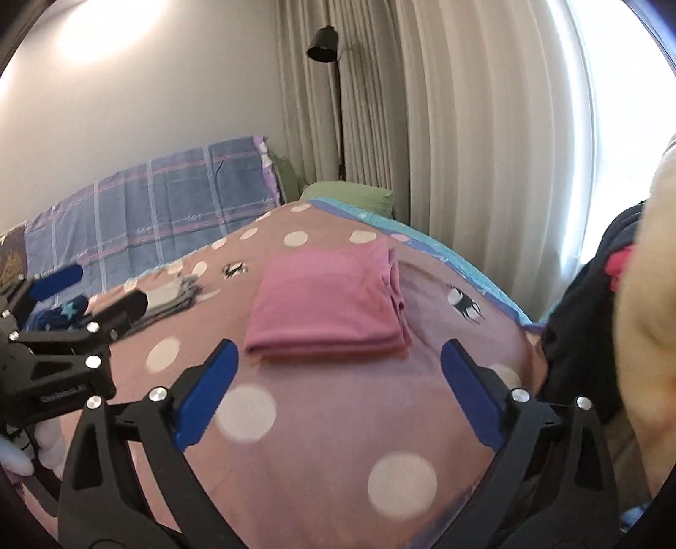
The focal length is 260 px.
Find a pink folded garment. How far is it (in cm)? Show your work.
Pixel: (330, 300)
Edge pixels: (251, 312), (401, 295)
Span in the image = sqrt((401 - 251)^2 + (312 - 295)^2) = 151 px
Actual span ≈ 22.0 cm
Distance = focal length * actual span / span in the image = 260 * 22.0 / 151 = 37.9 cm
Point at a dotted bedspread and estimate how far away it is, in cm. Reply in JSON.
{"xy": [313, 444], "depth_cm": 21.5}
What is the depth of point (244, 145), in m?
1.19
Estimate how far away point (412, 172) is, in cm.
92.3
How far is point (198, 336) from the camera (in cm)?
35.2
